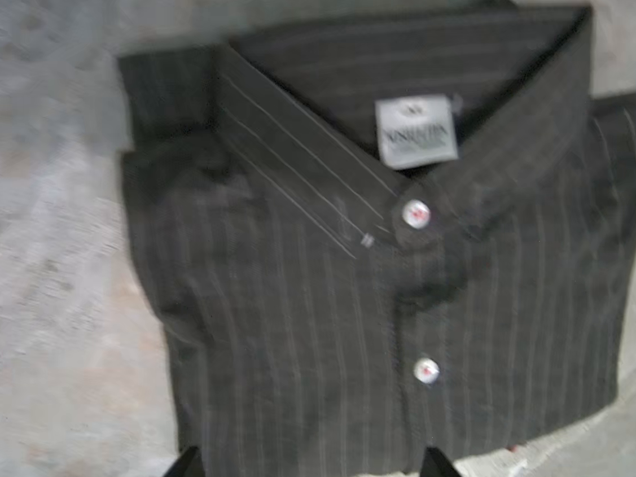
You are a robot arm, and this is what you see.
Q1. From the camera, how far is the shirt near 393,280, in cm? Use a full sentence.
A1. The distance from the camera to the shirt near 393,280 is 19.5 cm.

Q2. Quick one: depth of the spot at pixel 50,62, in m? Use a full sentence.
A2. The spot at pixel 50,62 sits 0.188 m from the camera.

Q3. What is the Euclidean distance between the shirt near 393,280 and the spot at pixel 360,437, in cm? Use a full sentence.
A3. distance from the shirt near 393,280 to the spot at pixel 360,437 is roughly 8.0 cm

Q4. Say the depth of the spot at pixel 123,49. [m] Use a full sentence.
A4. From the viewpoint of this photo, the spot at pixel 123,49 is 0.193 m away.

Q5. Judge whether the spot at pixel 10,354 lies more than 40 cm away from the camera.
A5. no

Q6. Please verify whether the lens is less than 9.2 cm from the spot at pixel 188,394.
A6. no

